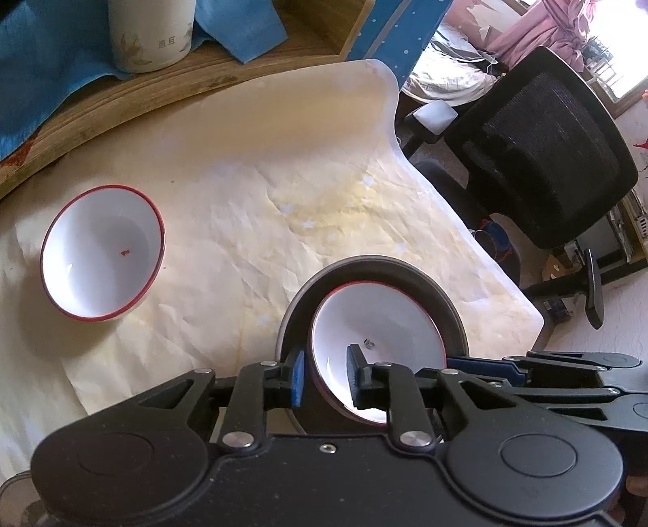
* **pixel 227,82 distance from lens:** 7.3 inches
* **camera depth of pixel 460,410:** 2.7 inches
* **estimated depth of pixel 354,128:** 10.3 inches
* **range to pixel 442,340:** 7.3 inches
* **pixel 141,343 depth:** 6.4 inches
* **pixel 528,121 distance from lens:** 22.4 inches
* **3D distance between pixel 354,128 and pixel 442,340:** 7.9 inches
